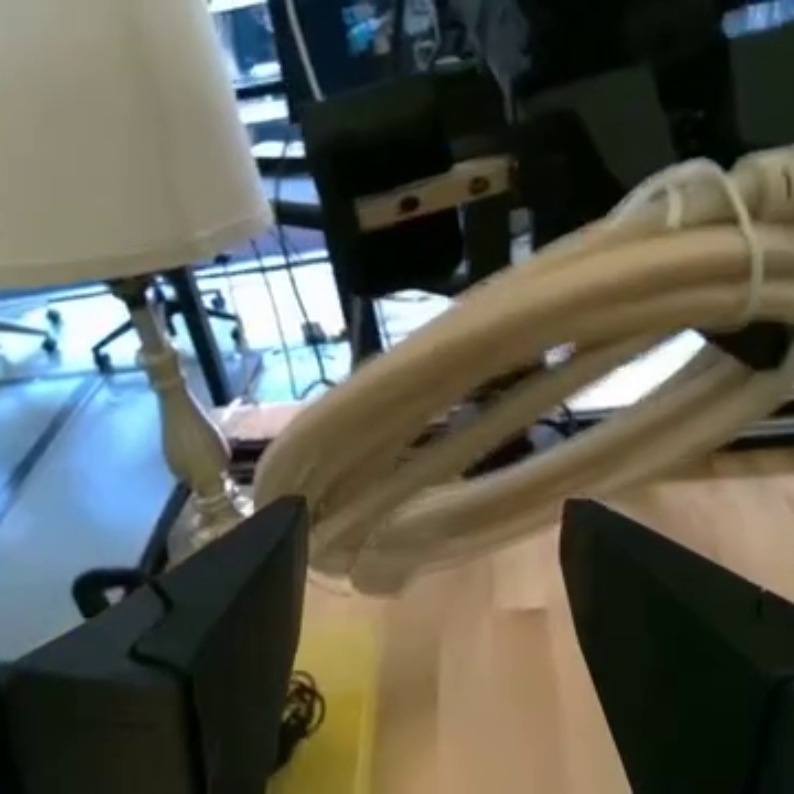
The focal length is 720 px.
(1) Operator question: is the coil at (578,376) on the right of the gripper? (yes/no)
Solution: Yes.
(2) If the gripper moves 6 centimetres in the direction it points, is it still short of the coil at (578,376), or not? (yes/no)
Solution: No.
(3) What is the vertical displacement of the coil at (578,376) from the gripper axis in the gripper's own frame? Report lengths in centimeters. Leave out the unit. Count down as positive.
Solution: -1.6
